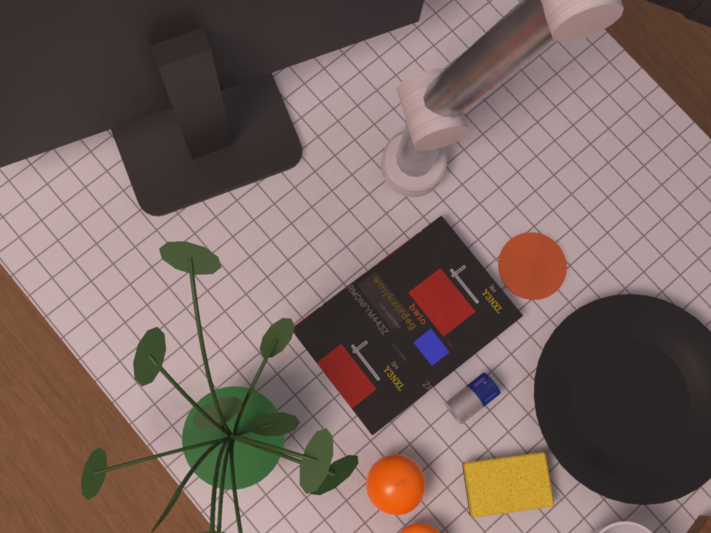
In camera coordinates, the sponge at (507, 484) has a depth of 1.06 m.
Checking the book at (406, 324) against the monitor at (119, 82), the farther from the camera turns out to be the book.
The spot at (278, 346) sits 0.91 m from the camera.
The depth of the spot at (170, 204) is 1.13 m.
The plate at (629, 398) has a depth from the camera of 1.11 m.
The range from the camera to the spot at (583, 441) is 1.09 m.
The camera is separated from the spot at (612, 468) by 1.09 m.
The camera depth at the spot at (553, 213) is 1.16 m.
